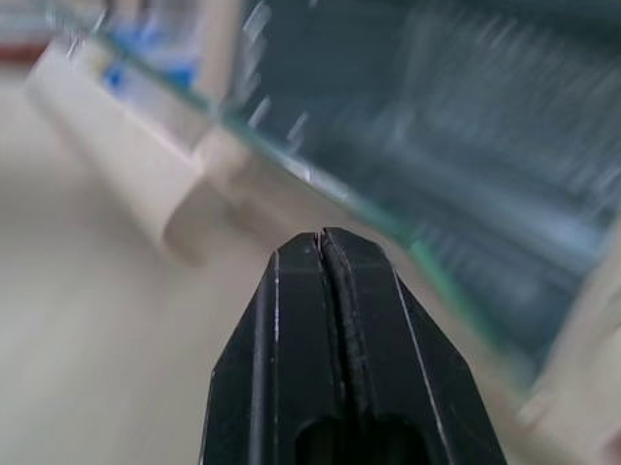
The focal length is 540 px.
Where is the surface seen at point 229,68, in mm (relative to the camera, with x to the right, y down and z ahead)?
(-55, -112, 356)

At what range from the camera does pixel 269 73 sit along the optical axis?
0.369 metres

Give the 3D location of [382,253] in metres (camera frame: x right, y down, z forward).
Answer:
(0.011, 0.003, 0.081)

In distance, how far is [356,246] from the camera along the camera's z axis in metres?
0.083

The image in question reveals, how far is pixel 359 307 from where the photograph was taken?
0.069 metres

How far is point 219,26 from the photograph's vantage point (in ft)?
1.118

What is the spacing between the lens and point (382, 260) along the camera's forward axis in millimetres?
79

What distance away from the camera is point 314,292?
72 millimetres

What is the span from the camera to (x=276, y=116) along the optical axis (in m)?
0.383

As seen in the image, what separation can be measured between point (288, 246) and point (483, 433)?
0.135ft

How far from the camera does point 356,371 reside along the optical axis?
2.50 inches

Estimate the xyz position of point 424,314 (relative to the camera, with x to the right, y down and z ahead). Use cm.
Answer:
(1.5, 1.1, 7.0)

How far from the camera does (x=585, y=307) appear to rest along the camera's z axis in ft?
0.647
